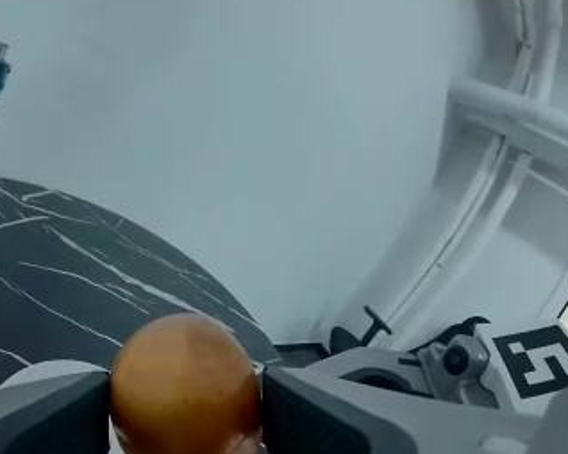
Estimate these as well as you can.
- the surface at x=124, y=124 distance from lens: 57 centimeters
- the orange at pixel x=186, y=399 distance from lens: 8 centimeters
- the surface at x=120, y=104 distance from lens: 55 centimeters
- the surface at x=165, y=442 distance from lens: 8 centimeters
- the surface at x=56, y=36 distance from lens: 38 centimeters
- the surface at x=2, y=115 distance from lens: 36 centimeters
